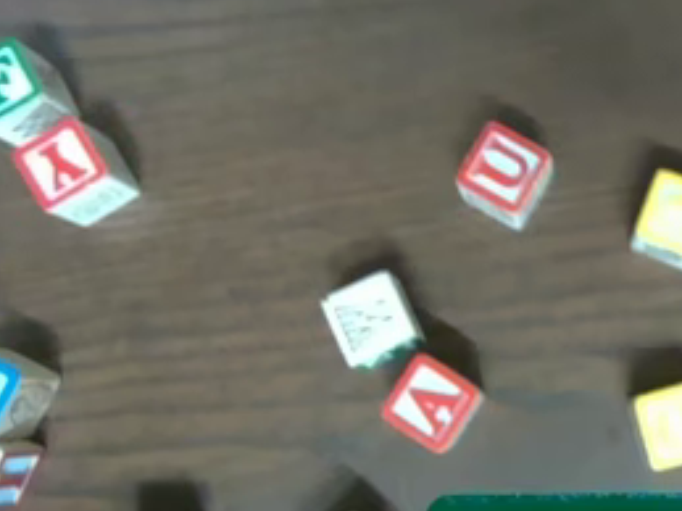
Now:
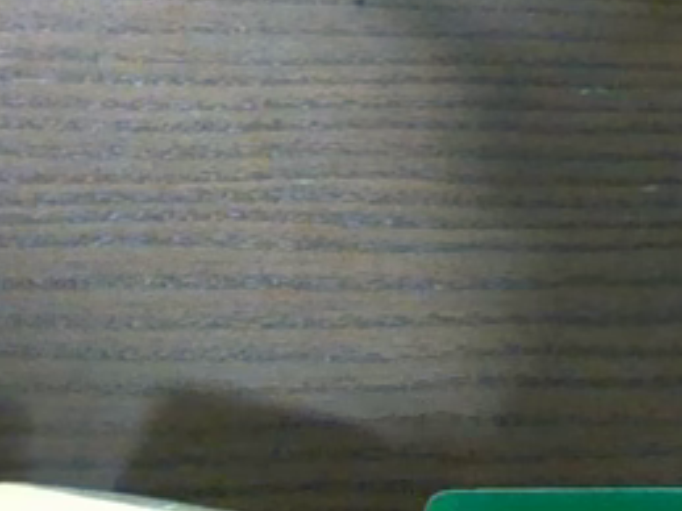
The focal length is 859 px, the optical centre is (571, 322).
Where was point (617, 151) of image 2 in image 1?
out of view
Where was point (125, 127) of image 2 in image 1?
out of view
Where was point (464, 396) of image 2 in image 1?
out of view
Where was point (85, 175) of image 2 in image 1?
out of view
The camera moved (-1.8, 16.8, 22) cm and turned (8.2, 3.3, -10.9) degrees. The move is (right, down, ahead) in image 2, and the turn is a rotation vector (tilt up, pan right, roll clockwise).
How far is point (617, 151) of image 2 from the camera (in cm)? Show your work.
Same point in image 1: out of view, so can't triangulate
Depth ~ 12.7 cm
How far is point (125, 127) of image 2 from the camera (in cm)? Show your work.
Same point in image 1: out of view, so can't triangulate
Depth ~ 12.1 cm
